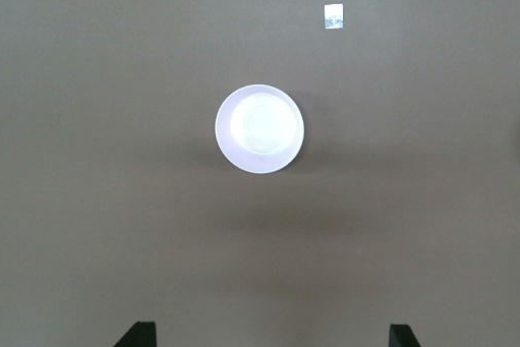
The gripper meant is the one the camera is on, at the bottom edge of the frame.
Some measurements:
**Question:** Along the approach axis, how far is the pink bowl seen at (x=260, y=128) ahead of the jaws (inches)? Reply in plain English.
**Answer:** Moving straight along its axis, the tool tip reaches the level of the pink bowl seen at (x=260, y=128) after 16.1 in.

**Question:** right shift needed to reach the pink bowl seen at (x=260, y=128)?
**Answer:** no

